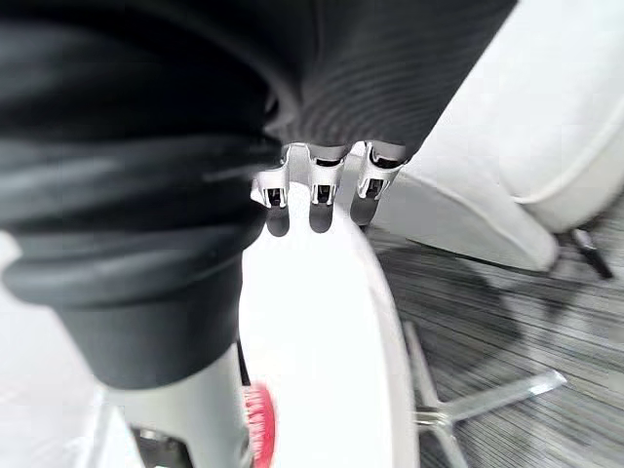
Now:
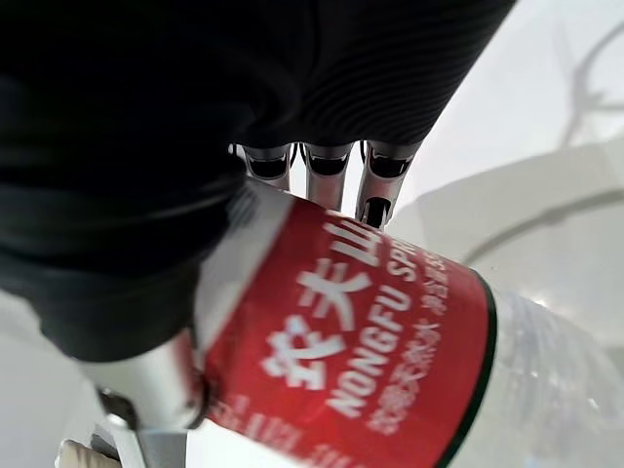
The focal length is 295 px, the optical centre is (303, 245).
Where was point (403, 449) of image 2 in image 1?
out of view
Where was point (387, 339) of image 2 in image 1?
out of view
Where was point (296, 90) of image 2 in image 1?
on the gripper
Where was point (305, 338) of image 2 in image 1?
out of view
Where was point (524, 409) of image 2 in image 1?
out of view
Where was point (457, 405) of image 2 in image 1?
out of view
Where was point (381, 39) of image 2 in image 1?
on the gripper
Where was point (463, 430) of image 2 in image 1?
out of view
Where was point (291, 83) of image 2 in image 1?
on the gripper
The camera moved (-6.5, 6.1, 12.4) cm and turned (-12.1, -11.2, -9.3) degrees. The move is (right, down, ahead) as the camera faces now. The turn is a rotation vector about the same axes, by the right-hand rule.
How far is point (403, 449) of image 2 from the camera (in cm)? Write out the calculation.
Match in image 1: out of view, so can't triangulate
Estimated depth ≈ 7.0 cm
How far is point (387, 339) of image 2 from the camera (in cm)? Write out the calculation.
Match in image 1: out of view, so can't triangulate
Estimated depth ≈ 7.2 cm
